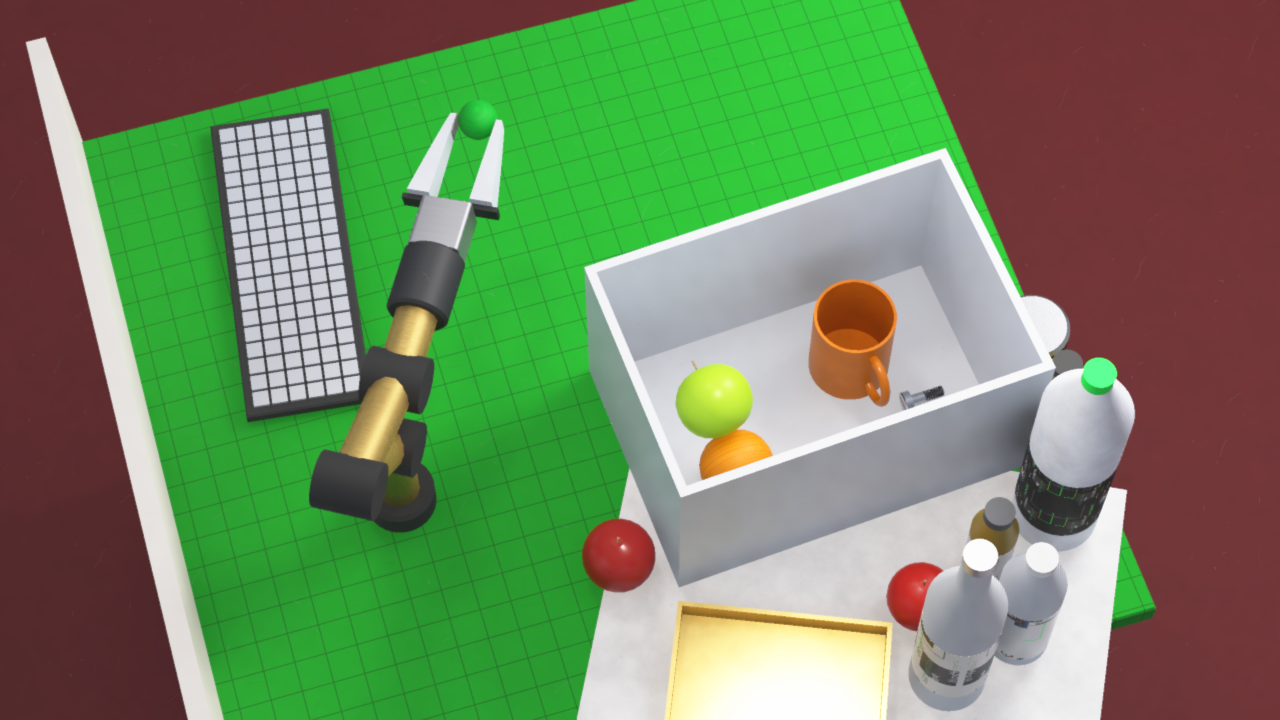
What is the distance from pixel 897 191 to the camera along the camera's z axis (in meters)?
2.662

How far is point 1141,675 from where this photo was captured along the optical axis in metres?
3.507

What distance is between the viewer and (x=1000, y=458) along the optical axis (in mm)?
2681

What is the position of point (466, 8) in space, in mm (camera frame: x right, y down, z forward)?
(-259, -526, 3993)

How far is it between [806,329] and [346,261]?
490 mm

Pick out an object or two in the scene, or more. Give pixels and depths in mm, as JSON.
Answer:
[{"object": "mug", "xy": [853, 341], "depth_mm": 2782}, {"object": "bolt", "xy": [919, 397], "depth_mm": 2738}]

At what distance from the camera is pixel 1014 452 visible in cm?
268.1

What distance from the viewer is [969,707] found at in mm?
2606

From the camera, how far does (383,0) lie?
4000 mm

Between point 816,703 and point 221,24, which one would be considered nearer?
point 816,703

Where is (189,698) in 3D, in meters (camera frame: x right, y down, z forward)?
(-0.408, 0.307, 2.418)

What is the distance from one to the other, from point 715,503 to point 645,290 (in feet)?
0.833

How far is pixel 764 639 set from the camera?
263.6 cm

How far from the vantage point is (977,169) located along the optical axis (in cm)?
386.1

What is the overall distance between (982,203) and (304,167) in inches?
28.72

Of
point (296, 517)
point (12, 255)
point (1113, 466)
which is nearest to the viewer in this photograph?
point (1113, 466)

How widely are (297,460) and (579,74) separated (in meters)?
0.548

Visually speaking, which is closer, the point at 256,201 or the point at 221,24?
the point at 256,201
